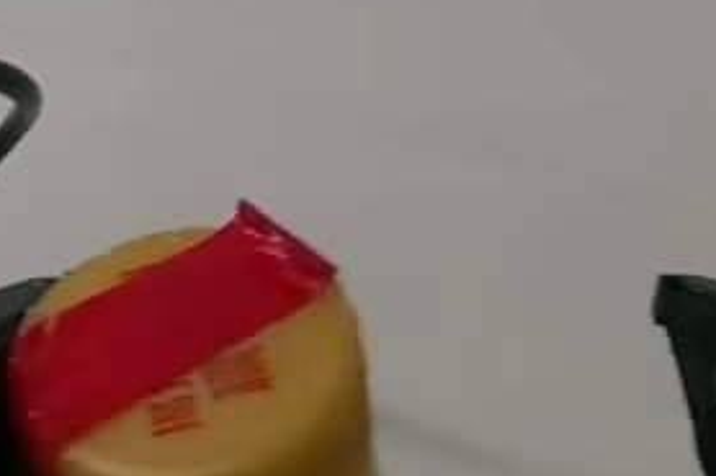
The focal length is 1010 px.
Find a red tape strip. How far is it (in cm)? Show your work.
Location: (148, 330)
Opposite edges: (13, 413), (292, 236)
Apparent size = √((292 − 13)² + (413 − 236)²) = 330 px
Physical size ≈ 2.8 cm
Distance = focal length × physical size / apparent size = 1010 × 2.8 / 330 = 8.6 cm
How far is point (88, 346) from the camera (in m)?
0.079
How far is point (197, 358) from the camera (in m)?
0.081
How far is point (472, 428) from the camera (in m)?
0.274
